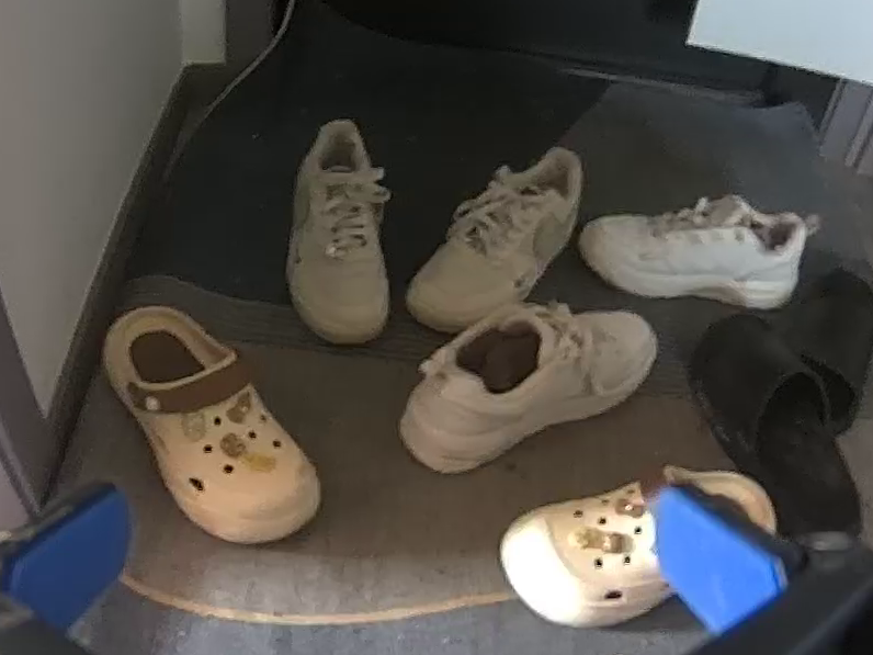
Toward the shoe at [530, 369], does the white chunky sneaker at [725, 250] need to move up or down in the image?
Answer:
down
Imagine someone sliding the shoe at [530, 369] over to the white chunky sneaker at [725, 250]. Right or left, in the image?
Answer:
right
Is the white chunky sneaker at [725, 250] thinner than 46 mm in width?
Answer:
no
